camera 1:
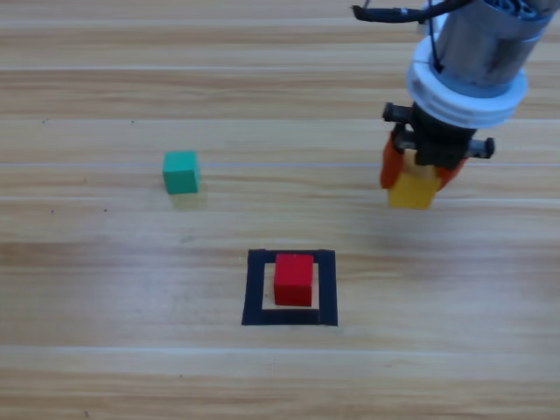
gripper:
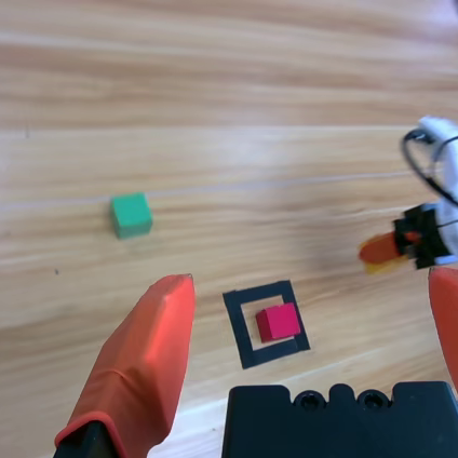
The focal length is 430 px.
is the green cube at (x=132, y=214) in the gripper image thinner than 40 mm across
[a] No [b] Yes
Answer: a
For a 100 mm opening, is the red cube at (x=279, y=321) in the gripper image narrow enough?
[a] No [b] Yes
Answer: b
